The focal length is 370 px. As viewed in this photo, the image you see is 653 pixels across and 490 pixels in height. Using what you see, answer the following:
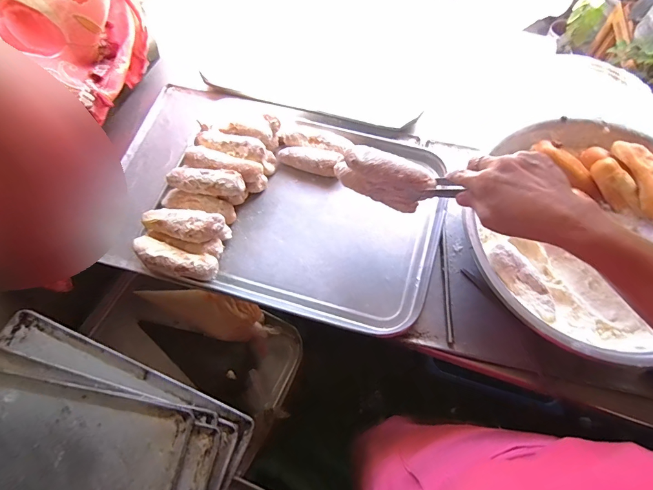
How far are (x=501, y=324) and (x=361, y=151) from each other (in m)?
0.292

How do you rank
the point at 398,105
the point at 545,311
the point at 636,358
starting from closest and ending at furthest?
the point at 636,358
the point at 545,311
the point at 398,105

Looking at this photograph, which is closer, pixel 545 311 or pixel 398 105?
pixel 545 311

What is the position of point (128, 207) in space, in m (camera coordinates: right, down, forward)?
(-0.293, -0.056, 0.572)

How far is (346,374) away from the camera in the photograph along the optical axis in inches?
44.64

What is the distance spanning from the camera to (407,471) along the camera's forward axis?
1.389ft

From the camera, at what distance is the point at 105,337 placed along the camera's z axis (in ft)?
2.269

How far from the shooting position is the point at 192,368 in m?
0.674

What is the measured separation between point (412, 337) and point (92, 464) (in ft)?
1.211

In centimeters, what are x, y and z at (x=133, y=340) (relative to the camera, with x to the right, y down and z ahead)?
(-34.9, 17.4, 69.7)

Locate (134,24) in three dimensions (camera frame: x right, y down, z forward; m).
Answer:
(-0.306, -0.352, 0.613)

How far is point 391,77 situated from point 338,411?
1852mm

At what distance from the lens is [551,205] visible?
293 millimetres

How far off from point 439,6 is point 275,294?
2182mm

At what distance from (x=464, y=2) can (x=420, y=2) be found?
0.798 ft

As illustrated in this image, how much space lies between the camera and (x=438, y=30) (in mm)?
2050

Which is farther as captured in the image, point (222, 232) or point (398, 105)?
point (398, 105)

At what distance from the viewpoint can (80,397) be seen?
0.416 m

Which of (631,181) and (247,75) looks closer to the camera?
(631,181)

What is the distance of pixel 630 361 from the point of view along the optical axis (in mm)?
359

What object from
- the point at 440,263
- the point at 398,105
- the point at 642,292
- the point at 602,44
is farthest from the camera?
the point at 398,105

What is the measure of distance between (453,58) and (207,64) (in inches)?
53.33

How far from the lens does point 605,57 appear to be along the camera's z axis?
136.2 centimetres
